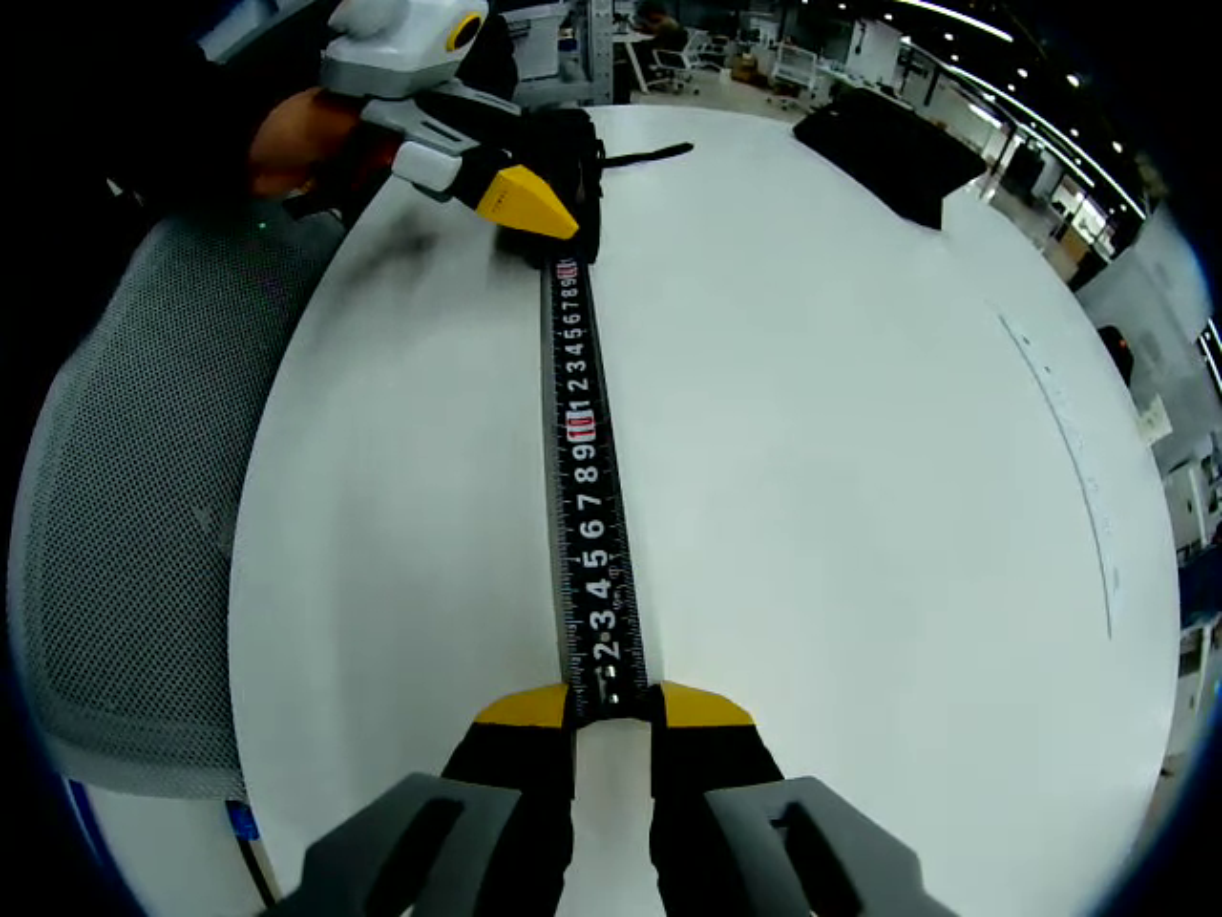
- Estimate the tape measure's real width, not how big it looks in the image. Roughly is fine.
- 0.02 meters
